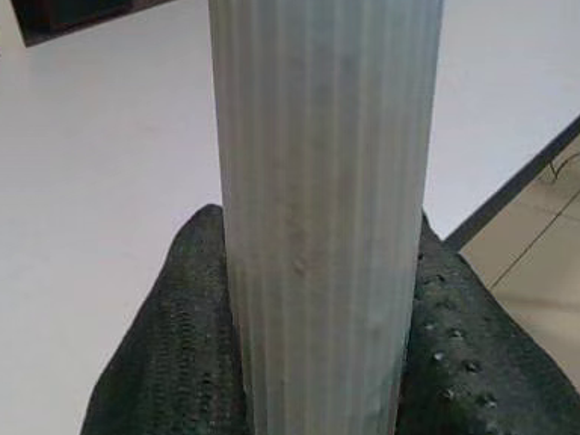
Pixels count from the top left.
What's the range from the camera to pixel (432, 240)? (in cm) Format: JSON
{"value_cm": 8.4}
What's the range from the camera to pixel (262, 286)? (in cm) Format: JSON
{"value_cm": 6.6}
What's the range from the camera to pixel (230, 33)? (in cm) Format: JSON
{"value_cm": 5.9}
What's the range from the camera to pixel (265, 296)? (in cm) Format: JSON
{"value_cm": 6.6}
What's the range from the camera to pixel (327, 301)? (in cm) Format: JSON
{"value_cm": 6.4}
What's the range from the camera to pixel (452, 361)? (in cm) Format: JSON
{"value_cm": 6.5}
